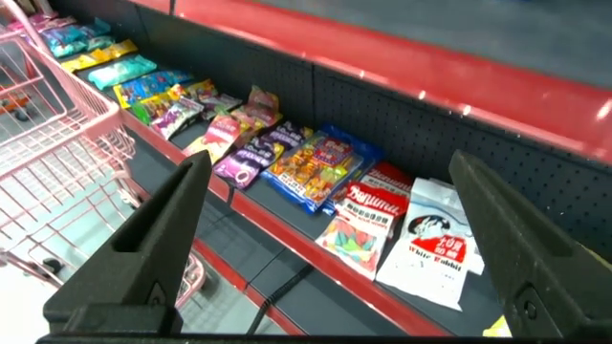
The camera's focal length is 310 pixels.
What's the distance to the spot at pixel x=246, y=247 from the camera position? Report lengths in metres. ~1.09 metres
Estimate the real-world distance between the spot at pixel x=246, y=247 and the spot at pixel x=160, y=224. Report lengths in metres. ~1.04 metres
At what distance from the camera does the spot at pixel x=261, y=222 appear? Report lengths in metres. ~0.69 metres
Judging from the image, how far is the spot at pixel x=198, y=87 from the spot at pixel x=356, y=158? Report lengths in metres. ~0.62 metres
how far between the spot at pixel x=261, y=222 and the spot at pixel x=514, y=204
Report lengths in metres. ~0.62 metres
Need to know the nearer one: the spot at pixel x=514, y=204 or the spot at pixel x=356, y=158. the spot at pixel x=514, y=204
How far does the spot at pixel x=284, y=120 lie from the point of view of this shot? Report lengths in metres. ~0.93 metres
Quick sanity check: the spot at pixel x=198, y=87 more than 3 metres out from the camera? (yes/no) no
